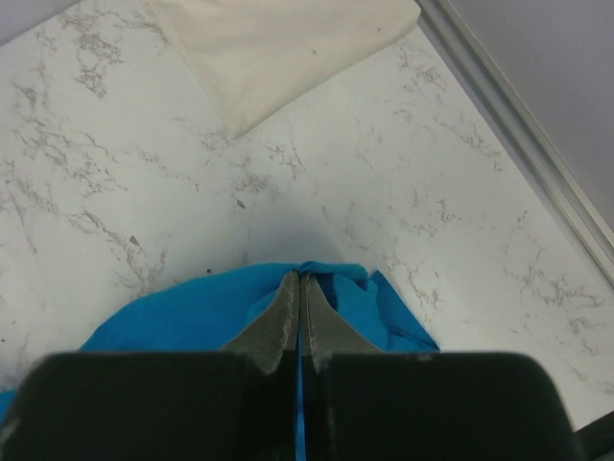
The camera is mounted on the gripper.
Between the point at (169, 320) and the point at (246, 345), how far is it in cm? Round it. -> Around 35 cm.
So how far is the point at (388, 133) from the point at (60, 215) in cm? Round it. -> Around 39 cm.
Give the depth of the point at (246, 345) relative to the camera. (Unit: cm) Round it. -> Around 8 cm.
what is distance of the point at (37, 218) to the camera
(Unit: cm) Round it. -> Around 44 cm.
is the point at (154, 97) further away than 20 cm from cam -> Yes.
